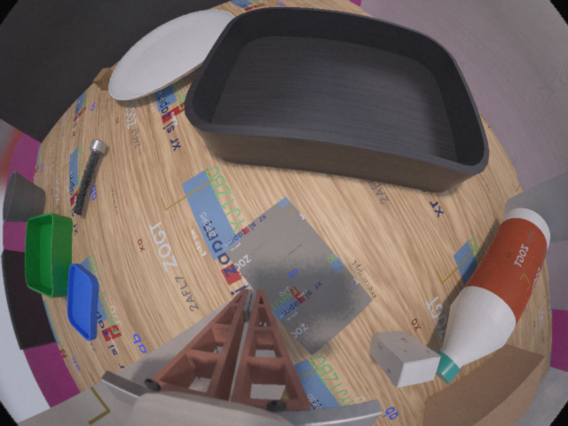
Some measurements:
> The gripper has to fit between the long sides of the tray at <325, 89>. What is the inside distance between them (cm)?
approx. 18 centimetres
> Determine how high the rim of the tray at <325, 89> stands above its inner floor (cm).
approx. 4 centimetres
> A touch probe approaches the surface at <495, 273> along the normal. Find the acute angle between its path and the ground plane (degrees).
approx. 22°
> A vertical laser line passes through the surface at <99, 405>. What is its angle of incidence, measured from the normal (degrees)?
approx. 76°
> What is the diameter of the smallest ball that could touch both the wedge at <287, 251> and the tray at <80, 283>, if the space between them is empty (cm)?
approx. 17 centimetres
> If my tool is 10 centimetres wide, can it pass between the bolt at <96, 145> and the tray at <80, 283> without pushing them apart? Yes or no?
no
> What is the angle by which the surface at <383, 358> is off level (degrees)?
approx. 90°
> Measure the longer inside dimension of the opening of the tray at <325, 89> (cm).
approx. 25 centimetres
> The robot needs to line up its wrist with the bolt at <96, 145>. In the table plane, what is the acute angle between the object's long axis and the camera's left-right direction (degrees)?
approx. 79°
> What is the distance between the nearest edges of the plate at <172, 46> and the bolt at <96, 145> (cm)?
approx. 6 centimetres
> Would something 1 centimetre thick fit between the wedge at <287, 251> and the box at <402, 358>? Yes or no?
yes
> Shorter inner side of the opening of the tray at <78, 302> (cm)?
approx. 5 centimetres
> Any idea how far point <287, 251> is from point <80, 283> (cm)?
approx. 26 centimetres
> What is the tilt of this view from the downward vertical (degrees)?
approx. 12°
